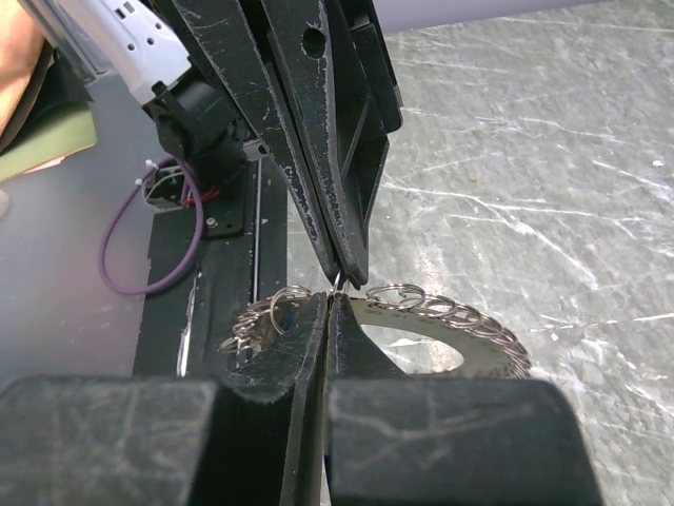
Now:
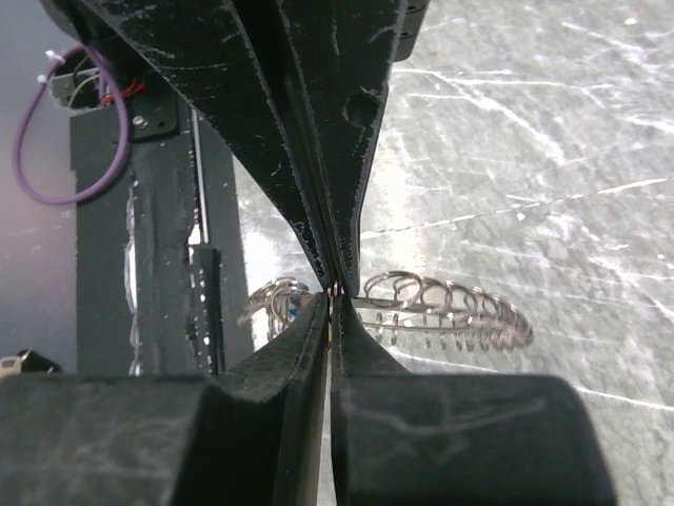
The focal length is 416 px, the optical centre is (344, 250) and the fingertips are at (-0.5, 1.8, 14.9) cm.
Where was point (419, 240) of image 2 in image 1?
[453, 352]
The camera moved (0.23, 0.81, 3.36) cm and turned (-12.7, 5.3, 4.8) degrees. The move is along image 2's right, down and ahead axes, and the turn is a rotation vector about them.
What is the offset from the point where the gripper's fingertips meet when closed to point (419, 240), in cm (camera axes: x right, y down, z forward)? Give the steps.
Same point in image 1: (453, 352)
Lens distortion: small
Corrected for the turn = (453, 352) rotated by (12.7, -5.3, -4.8) degrees = (414, 249)
Parallax in y = 249 - 240 = 9 px, too small to triangulate
Depth ~ 37.4 cm
Right of the camera = (x - centre x) * depth / focal length = (419 - 344) * 37.4 / 416 = 6.7 cm
Down from the camera = (y - centre y) * depth / focal length = (240 - 250) * 37.4 / 416 = -0.9 cm
Offset = (right, down, depth) - fingertips = (6.7, -0.9, 37.4) - (-0.5, 1.8, 14.9) = (7.2, -2.7, 22.5) cm
Between the fingers? no
